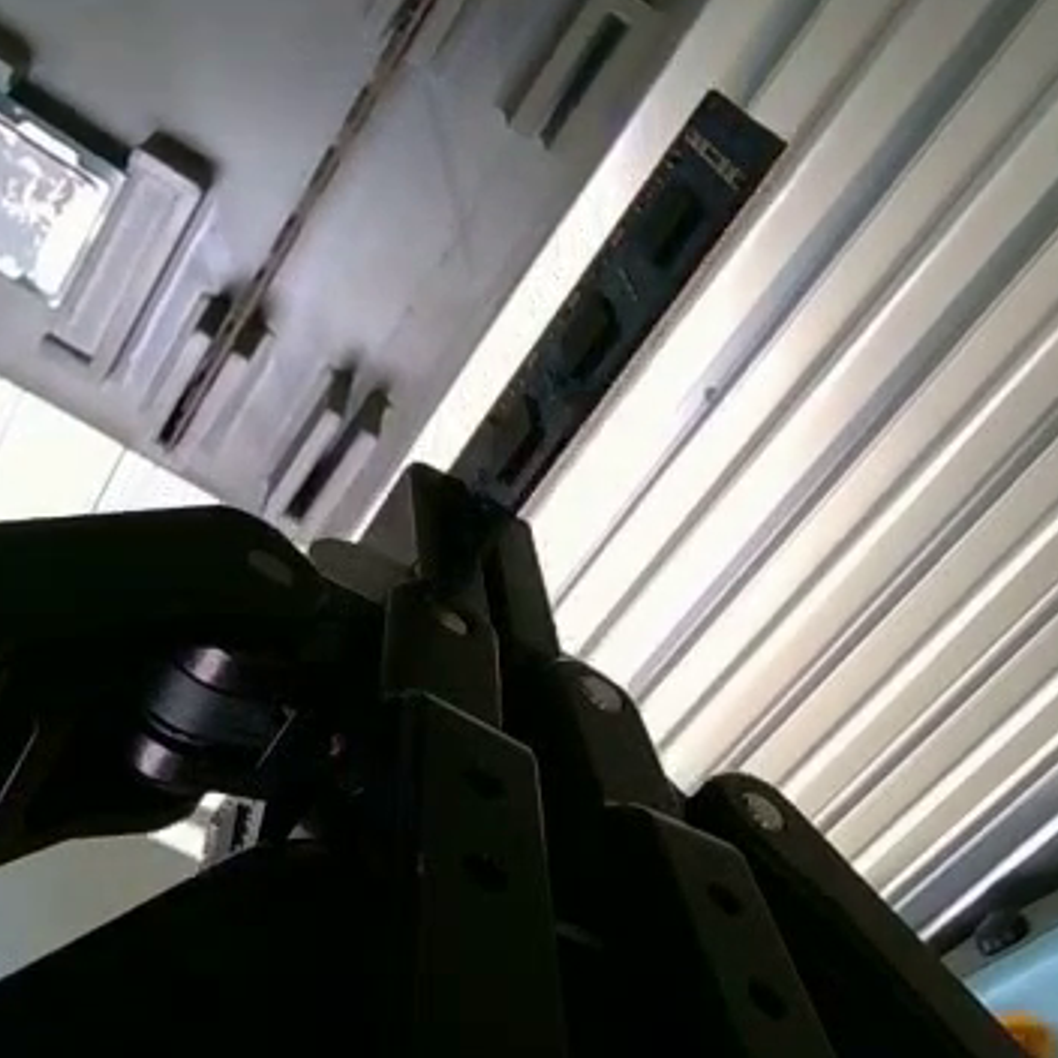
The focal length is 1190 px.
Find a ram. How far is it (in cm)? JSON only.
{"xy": [629, 284], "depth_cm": 13.8}
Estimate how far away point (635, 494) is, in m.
0.322
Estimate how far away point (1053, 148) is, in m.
0.273
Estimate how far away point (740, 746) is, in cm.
36.1
